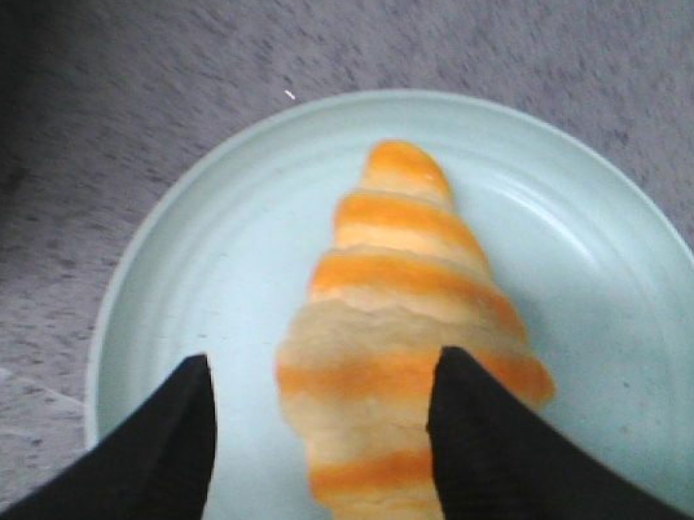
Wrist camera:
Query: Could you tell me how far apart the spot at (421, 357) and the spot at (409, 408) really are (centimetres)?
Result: roughly 1.4 cm
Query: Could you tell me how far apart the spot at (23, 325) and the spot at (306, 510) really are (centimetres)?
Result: roughly 12.1 cm
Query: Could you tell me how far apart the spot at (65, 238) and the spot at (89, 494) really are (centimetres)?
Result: roughly 19.3 cm
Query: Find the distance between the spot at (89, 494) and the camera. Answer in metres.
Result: roughly 0.072 m
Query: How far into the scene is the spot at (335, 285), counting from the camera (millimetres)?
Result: roughly 201 mm
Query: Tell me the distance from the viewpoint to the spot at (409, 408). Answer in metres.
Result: roughly 0.177 m
